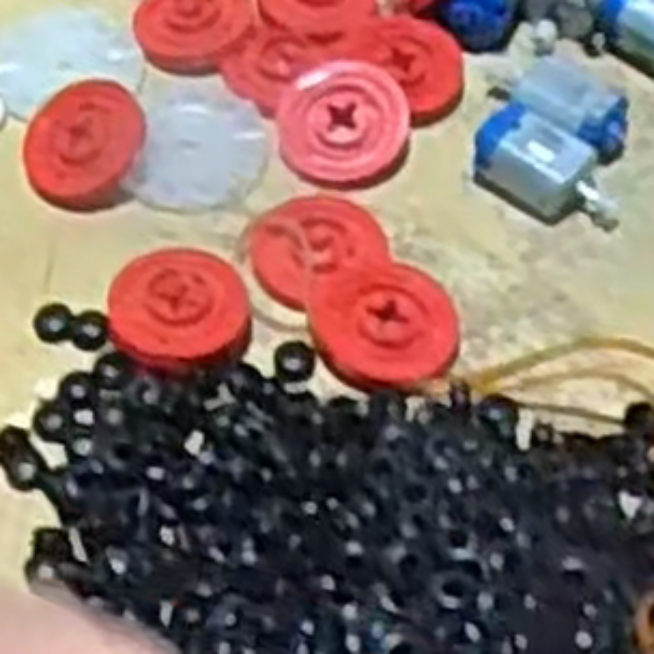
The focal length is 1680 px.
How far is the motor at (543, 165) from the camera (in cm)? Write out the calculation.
Endpoints: (475, 137), (616, 219)
Actual size ~ 4.0 cm
Size in the image = sqrt((616 - 475)**2 + (219 - 137)**2) = 163 px
Distance from the camera = focal length * actual size / size in the image = 1680 * 4.0 / 163 = 41.2 cm
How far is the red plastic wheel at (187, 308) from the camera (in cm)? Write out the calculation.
Endpoints: (105, 311), (252, 311)
Actual size ~ 3.4 cm
Size in the image = 252 - 105 = 147 px
Distance from the camera = focal length * actual size / size in the image = 1680 * 3.4 / 147 = 38.9 cm
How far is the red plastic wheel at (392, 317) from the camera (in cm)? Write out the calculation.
Endpoints: (308, 325), (460, 325)
Actual size ~ 3.5 cm
Size in the image = 460 - 308 = 152 px
Distance from the camera = focal length * actual size / size in the image = 1680 * 3.5 / 152 = 38.7 cm
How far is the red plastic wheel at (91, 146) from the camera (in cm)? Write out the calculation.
Endpoints: (83, 79), (83, 212)
Actual size ~ 3.4 cm
Size in the image = 212 - 79 = 133 px
Distance from the camera = focal length * actual size / size in the image = 1680 * 3.4 / 133 = 42.9 cm
